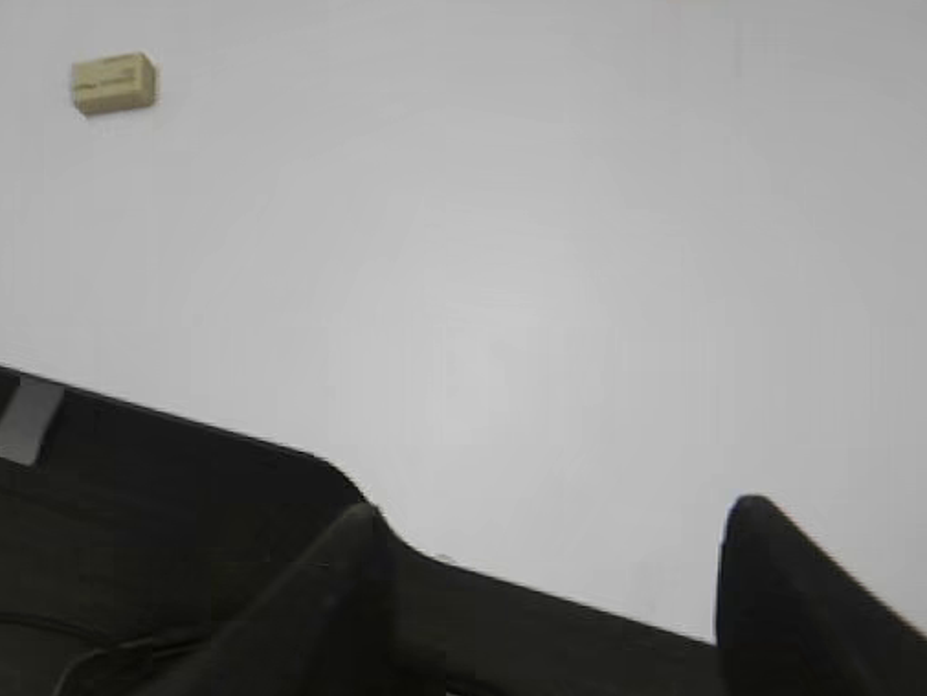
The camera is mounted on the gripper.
Question: The yellow eraser @ (112, 83) less wide than 4 cm? (Y/N)
Answer: Y

Question: From the image, estimate how long the yellow eraser @ (112, 83) really is. (in cm) No need to be exact.
Answer: 4 cm

